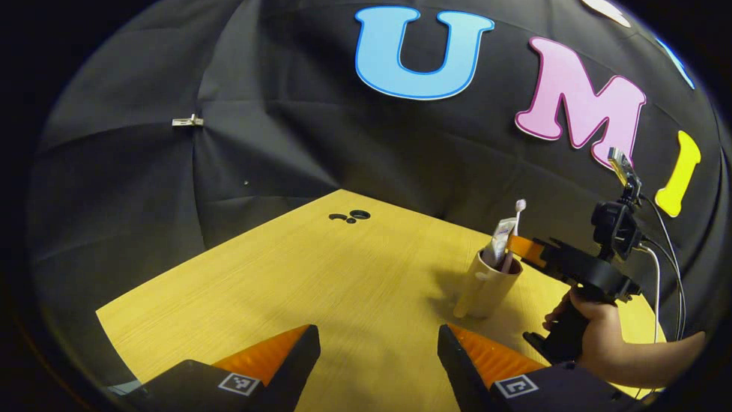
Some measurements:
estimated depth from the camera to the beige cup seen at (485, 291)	28.8 centimetres
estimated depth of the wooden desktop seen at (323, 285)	33.7 centimetres
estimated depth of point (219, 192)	62.5 centimetres
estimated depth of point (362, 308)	30.4 centimetres
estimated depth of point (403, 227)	56.6 centimetres
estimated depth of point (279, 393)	6.5 centimetres
